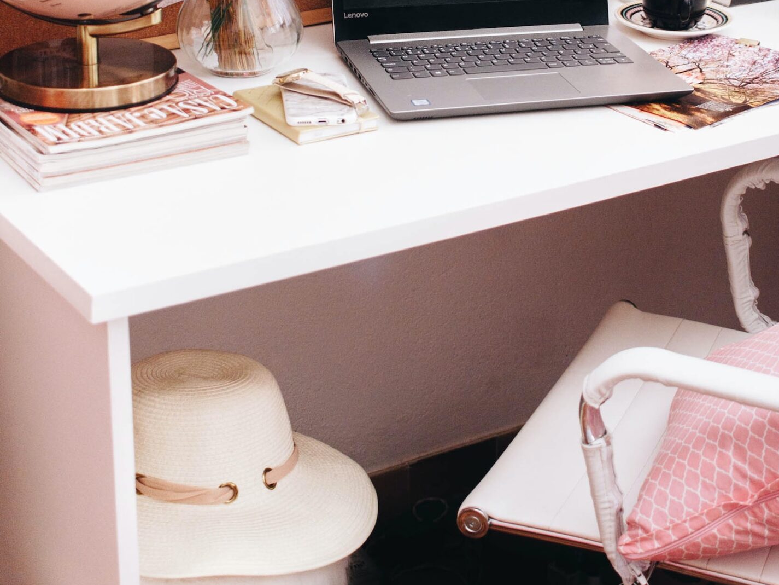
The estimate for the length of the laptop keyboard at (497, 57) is 0.3m.
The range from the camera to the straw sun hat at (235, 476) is 2.2m.
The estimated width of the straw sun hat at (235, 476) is 0.3m.
